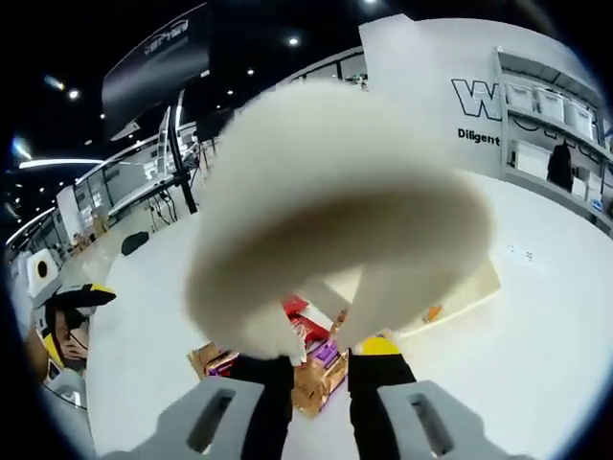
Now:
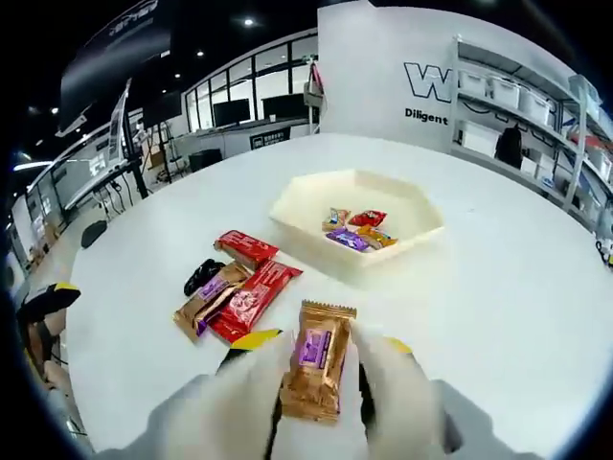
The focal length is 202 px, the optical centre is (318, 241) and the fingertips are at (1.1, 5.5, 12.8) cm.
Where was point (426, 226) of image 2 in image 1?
[484, 289]
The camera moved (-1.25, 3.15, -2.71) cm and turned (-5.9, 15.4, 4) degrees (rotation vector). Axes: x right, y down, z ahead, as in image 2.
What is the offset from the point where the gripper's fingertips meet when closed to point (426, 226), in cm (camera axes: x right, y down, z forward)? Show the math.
In image 1: (484, 289)
Lens distortion: too large to triangulate
Depth ≈ 22.1 cm
Right of the camera ≈ 13.2 cm
Down from the camera ≈ -1.8 cm
From the fingertips = (right, down, depth) − fingertips = (13.2, -1.8, 22.1) − (1.1, 5.5, 12.8) = (12.1, -7.3, 9.3) cm
Between the fingers? no
